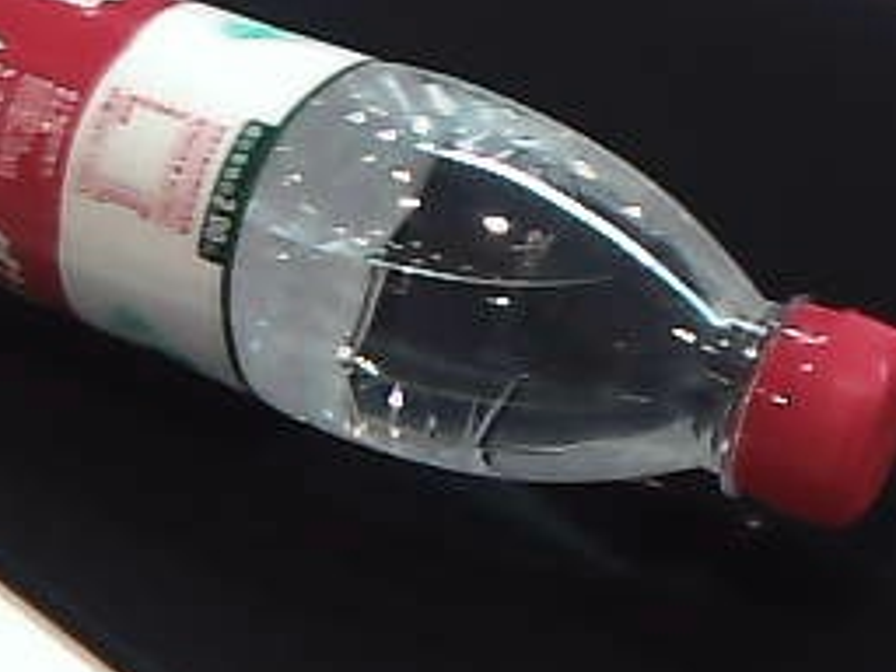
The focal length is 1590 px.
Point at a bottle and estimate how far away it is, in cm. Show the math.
Position in the image: (351, 236)
Opposite edges: (255, 394), (388, 63)
Apparent size = √((388 − 255)² + (394 − 63)²) = 357 px
Real size ≈ 5.8 cm
Depth = focal length × real size ÷ apparent size = 1590 × 5.8 ÷ 357 = 25.8 cm
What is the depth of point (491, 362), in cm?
24.2
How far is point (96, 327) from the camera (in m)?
0.286
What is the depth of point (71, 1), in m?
0.277
